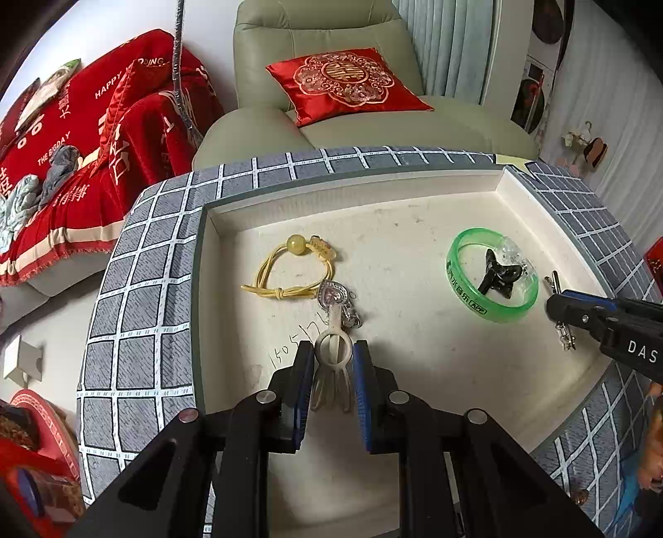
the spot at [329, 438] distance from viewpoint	10.9 centimeters
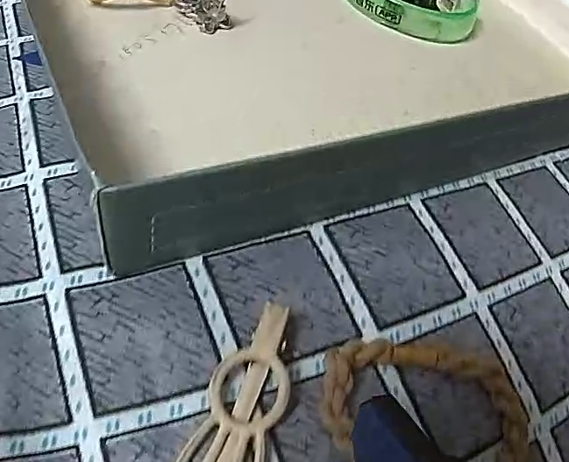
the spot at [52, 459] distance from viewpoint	10.8 centimeters
